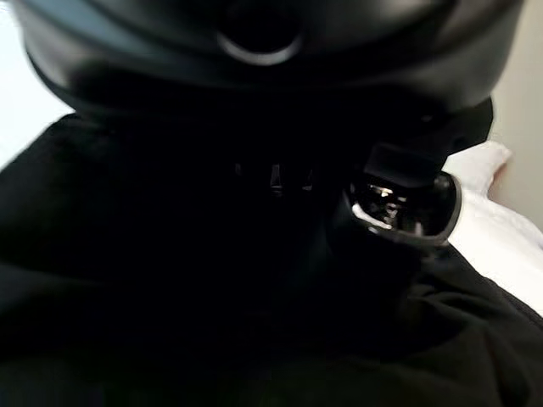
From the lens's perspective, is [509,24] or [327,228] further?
[327,228]

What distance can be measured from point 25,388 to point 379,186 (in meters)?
0.075

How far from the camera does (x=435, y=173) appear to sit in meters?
0.056

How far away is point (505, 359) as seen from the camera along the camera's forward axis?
0.192 ft

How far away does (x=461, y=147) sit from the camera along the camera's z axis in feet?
0.181

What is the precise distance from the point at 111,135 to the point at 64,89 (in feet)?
0.070

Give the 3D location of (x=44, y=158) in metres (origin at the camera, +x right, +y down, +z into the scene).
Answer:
(-0.060, -0.014, 0.064)

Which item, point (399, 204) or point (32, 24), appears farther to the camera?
point (399, 204)

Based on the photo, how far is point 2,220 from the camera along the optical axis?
0.172ft

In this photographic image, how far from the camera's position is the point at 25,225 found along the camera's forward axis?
5.3 cm

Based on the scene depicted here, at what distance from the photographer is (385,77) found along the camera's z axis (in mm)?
50

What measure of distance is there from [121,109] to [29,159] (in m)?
0.037

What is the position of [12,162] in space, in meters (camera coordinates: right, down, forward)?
(-0.066, -0.012, 0.062)

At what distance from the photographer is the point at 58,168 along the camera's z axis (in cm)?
6.3

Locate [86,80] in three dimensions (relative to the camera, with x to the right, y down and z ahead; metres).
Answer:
(-0.033, -0.022, 0.042)

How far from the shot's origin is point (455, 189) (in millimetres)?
62

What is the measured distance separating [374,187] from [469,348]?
0.044m

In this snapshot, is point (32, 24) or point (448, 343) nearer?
point (32, 24)

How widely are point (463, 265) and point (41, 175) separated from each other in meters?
0.131

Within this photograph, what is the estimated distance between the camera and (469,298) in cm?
8.6

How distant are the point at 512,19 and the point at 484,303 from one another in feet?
0.278
